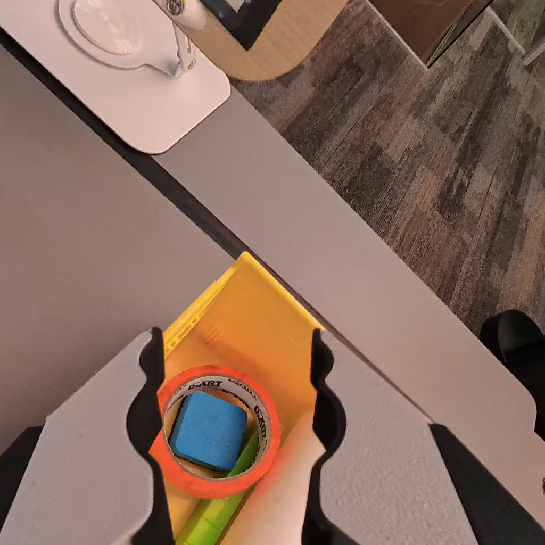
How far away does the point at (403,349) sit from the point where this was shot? 48.8 centimeters
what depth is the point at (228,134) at 48.8 centimeters
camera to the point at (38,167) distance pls 35.5 centimeters
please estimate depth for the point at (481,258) 211.1 centimeters
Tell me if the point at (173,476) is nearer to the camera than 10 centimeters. no
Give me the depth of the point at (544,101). 340.1 centimeters
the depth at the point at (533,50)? 343.1 centimeters
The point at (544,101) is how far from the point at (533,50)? 33.9 centimeters
